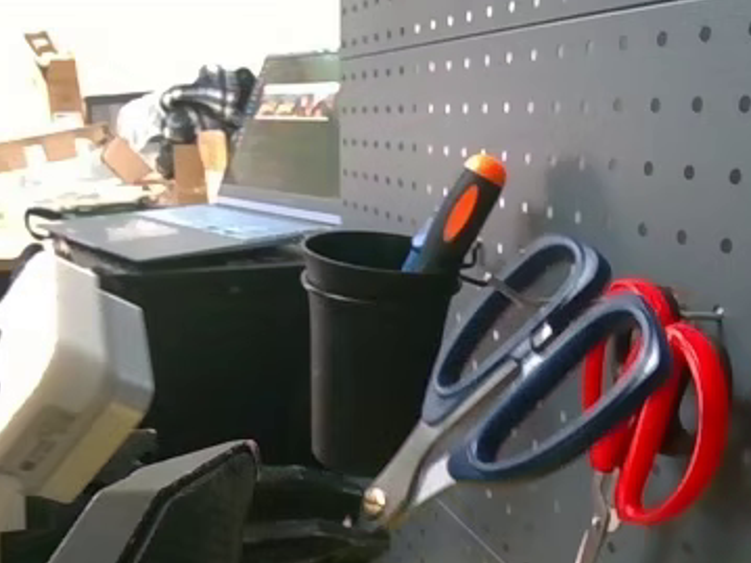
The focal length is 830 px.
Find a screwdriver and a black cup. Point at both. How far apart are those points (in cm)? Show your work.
Screwdriver: at (446, 237), depth ≈ 38.9 cm
Black cup: at (377, 317), depth ≈ 38.9 cm
Offset across the image ≈ 5.0 cm
Depth offset = 38.9 - 38.9 = 0.0 cm
Distance = sqrt(offset across the image^2 + depth offset^2) = sqrt(5.0^2 + 0.0^2) = 5.0 cm
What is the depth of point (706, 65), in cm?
27.7
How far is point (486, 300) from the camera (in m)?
0.372
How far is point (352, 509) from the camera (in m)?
0.265
